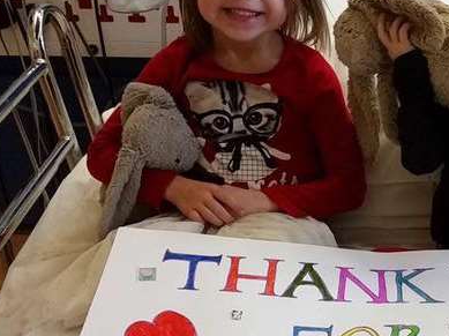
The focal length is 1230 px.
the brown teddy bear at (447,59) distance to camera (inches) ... 72
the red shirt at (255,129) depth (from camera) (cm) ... 198
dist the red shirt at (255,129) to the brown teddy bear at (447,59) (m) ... 0.35
